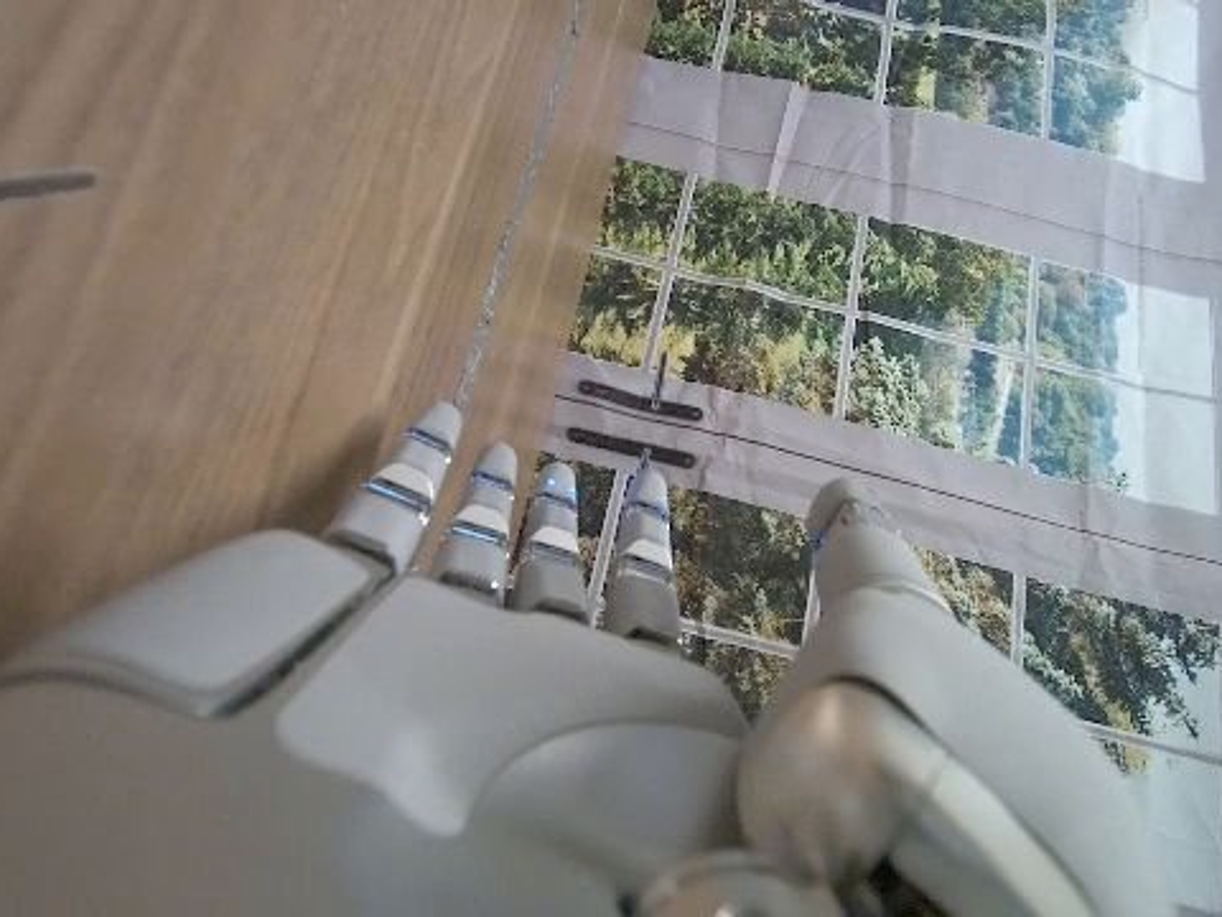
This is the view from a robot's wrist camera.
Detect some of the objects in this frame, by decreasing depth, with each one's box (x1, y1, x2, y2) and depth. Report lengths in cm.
1. window print backdrop: [647, 0, 1204, 181], 70.3 cm
2. window print backdrop: [570, 160, 1219, 515], 60.7 cm

